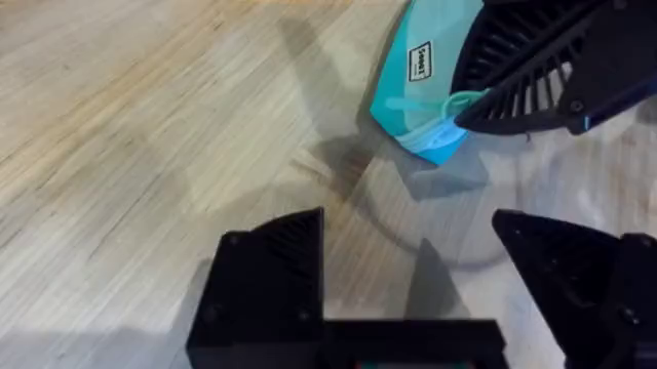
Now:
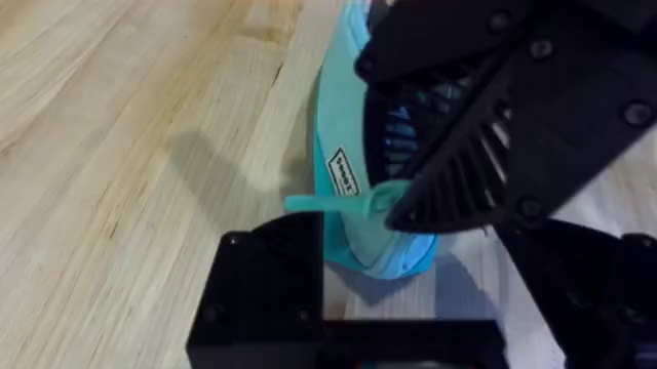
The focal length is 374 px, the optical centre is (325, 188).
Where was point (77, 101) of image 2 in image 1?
out of view
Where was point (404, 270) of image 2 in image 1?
[431, 143]
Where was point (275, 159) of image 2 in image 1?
[353, 39]
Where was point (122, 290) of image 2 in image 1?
[213, 66]
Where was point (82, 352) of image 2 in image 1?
[174, 90]
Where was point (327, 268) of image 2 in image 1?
[368, 128]
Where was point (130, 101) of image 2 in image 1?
out of view
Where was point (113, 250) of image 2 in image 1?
[214, 38]
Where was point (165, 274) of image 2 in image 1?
[248, 72]
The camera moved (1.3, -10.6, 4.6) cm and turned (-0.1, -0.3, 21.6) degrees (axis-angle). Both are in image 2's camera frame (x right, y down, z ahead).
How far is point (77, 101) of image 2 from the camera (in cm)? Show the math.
Match in image 1: out of view, so can't triangulate
Depth ≈ 26.3 cm
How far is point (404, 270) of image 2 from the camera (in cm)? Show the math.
Match in image 1: (431, 143)
Lens distortion: small
With the camera's turn undone = (431, 143) rotated by (0.1, 0.3, -21.6) degrees = (409, 106)
Disparity in y = 106 - 270 = -164 px
Pixels from centre = 106 - 188 = -82 px
Depth = (focal length × move down - pixels from centre × move ahead) / disparity = (374 × (-10.6) - (-82) × 4.6) / (-164) = (-3964.4 - (-377.2)) / (-164) = -3587.2 / (-164) = 21.9 cm
